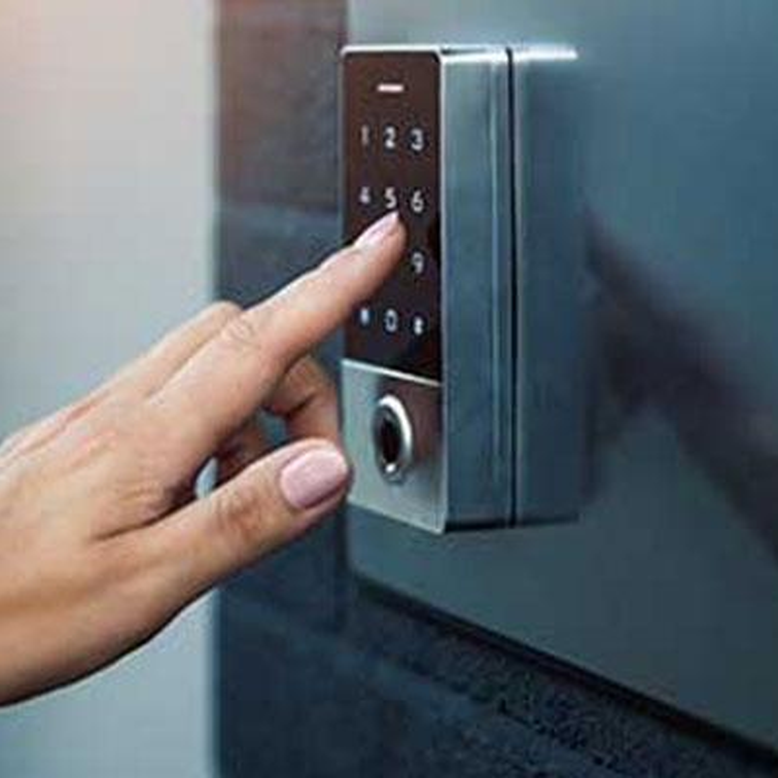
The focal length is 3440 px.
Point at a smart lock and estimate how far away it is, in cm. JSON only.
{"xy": [463, 288], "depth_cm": 102.5}
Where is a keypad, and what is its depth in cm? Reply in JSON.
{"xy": [405, 189], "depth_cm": 104.4}
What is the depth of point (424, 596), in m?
1.137
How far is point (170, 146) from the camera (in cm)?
136.3
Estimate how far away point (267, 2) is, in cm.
125.4
